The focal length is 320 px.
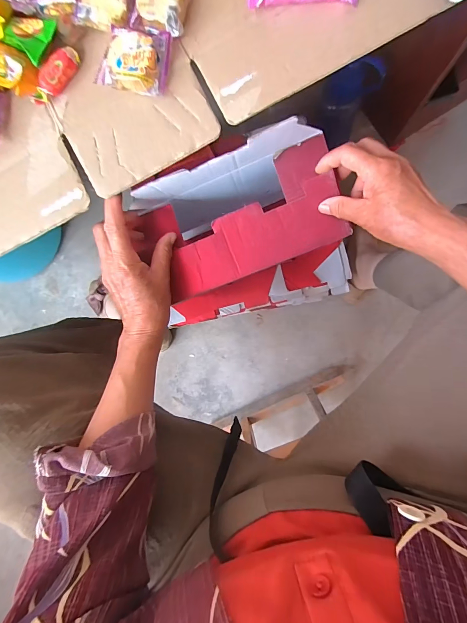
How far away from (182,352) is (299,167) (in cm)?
52.2

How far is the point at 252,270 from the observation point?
0.390 m

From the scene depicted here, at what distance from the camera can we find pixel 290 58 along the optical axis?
287mm

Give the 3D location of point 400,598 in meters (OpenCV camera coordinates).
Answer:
(0.089, 0.154, 0.169)

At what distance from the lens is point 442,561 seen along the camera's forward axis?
0.599 feet

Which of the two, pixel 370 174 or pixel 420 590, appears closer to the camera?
pixel 420 590

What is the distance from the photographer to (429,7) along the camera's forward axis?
0.272 metres

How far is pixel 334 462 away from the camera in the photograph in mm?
343

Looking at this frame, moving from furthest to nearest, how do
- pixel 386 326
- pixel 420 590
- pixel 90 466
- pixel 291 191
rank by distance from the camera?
1. pixel 386 326
2. pixel 291 191
3. pixel 90 466
4. pixel 420 590

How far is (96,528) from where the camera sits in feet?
0.822

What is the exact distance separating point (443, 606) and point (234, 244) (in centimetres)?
33.7

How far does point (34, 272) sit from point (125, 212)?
61.3 centimetres

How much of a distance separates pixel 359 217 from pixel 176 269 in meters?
0.216

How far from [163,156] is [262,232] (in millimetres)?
136

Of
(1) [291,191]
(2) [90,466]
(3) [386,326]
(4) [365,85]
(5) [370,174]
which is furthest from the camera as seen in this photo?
(3) [386,326]

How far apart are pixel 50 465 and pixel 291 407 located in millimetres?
557

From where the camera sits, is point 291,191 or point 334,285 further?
point 334,285

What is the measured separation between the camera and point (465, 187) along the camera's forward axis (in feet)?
2.387

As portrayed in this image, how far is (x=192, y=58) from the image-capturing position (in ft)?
0.966

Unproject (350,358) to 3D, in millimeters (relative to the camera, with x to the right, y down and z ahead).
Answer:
(267, 109, 723)

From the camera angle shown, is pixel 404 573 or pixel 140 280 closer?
pixel 404 573

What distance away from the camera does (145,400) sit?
1.110 feet

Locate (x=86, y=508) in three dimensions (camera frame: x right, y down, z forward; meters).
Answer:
(-0.122, 0.164, 0.261)
